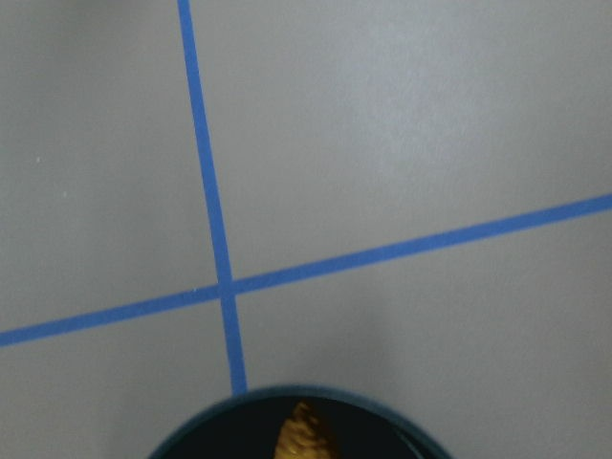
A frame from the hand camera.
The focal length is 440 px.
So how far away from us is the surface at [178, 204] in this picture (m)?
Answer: 0.322 metres
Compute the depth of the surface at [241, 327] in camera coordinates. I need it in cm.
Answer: 29.1 centimetres
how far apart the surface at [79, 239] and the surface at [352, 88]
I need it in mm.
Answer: 231 millimetres
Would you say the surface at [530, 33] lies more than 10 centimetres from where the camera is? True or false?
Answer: true
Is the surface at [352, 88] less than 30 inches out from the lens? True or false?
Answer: true
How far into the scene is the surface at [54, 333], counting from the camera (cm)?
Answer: 30.3 centimetres
